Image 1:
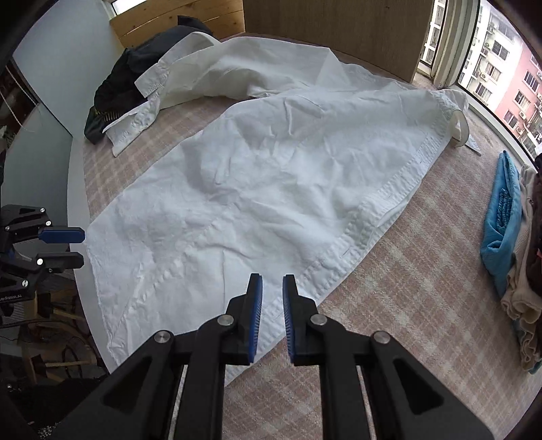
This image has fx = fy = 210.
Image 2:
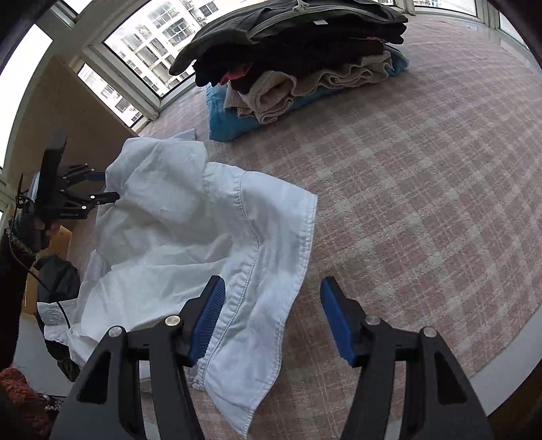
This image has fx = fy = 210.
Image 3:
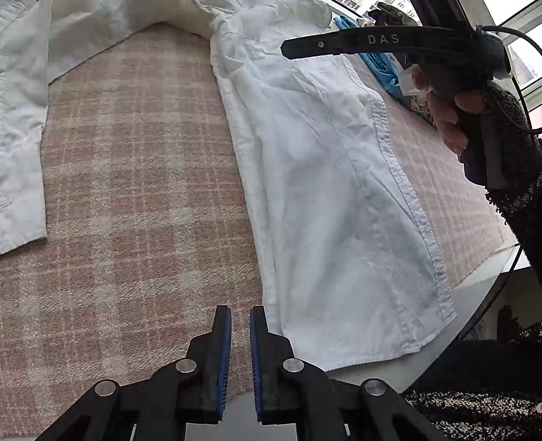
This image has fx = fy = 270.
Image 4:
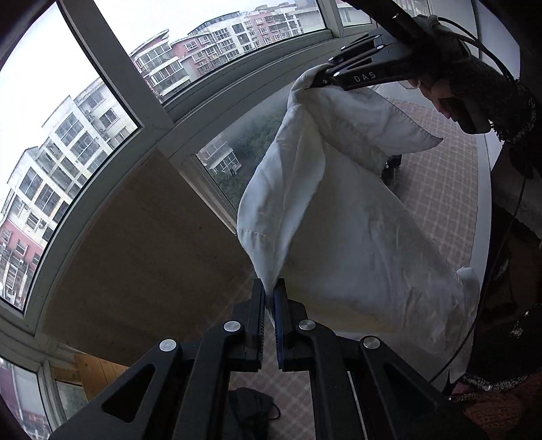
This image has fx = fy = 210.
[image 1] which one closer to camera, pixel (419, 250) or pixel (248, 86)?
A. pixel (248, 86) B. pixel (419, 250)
B
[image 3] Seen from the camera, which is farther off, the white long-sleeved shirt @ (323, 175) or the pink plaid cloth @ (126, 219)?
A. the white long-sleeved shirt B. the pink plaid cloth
A
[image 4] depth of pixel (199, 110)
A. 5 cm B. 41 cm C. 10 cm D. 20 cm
B
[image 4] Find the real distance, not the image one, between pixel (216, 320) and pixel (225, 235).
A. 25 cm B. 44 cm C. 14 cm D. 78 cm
A
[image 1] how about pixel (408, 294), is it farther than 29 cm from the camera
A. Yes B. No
B
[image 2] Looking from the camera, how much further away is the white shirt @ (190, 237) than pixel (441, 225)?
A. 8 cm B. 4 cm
A
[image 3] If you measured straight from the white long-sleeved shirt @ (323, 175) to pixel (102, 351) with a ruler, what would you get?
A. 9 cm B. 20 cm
B
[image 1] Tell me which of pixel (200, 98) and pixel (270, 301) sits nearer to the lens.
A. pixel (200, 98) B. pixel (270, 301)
B
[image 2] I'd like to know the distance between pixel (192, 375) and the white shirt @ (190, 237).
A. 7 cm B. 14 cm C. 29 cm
B
